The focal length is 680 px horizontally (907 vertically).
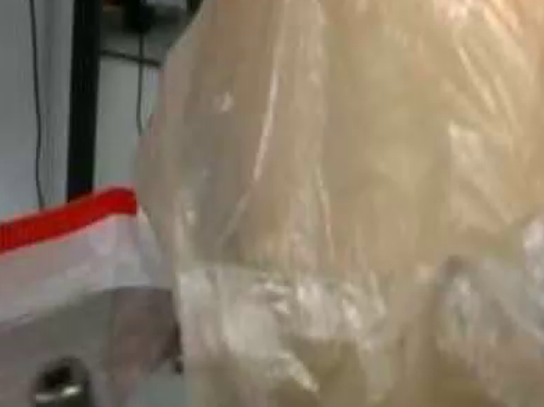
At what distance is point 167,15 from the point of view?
2114 mm

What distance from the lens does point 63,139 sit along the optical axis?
4.846 feet

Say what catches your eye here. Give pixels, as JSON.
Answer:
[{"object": "ball", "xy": [441, 172]}]

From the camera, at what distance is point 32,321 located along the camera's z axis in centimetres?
24.3

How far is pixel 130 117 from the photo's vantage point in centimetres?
174.9
